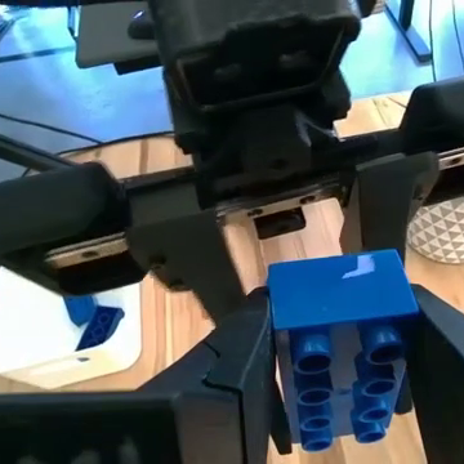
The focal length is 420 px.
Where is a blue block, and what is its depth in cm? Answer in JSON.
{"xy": [343, 302], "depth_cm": 9.1}
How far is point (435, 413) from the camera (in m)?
0.08
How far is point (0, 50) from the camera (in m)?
2.78
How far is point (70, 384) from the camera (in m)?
0.47
